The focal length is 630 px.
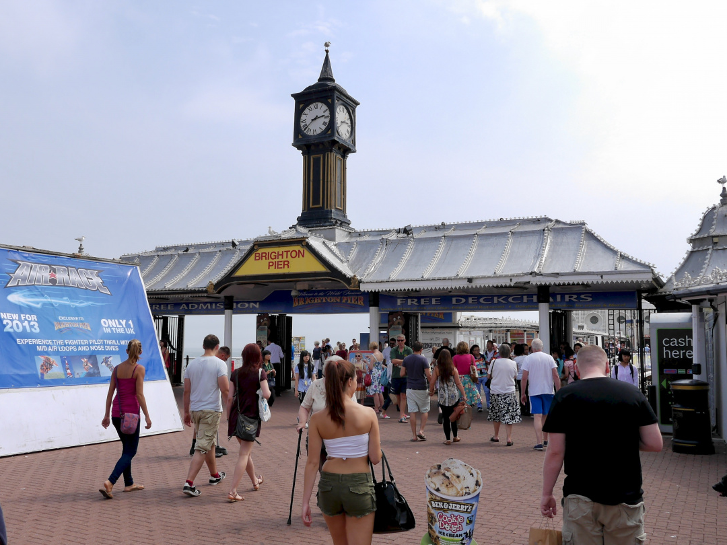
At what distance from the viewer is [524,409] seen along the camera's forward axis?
15529 millimetres

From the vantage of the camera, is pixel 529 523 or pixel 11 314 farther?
pixel 11 314

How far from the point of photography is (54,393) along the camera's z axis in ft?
31.8

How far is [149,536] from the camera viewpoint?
5434 mm

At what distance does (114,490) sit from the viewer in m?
7.02

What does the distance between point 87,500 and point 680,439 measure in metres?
8.81

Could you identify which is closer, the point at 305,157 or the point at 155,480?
the point at 155,480

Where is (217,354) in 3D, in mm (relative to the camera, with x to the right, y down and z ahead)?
(-1926, 1081, 8140)

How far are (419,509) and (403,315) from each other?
40.2 feet

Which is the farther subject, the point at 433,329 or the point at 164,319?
the point at 433,329

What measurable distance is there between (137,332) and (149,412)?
1.58 metres

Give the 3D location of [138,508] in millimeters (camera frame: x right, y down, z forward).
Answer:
(-2335, 2449, 6329)

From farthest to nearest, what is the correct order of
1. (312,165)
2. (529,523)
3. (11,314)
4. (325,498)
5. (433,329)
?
(433,329) > (312,165) > (11,314) > (529,523) > (325,498)

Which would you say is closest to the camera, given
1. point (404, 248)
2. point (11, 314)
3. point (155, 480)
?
point (155, 480)

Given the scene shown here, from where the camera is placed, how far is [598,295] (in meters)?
15.8

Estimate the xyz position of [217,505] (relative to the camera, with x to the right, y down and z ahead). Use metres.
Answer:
(-1.54, 2.45, 6.46)

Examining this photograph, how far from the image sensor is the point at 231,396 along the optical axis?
6955 millimetres

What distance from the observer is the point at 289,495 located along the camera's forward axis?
702cm

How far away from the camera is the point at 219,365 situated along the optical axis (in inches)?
281

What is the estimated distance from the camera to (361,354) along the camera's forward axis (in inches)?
626

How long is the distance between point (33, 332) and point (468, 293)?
11187mm

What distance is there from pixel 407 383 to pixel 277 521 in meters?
5.63

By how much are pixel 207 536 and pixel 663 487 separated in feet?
18.1
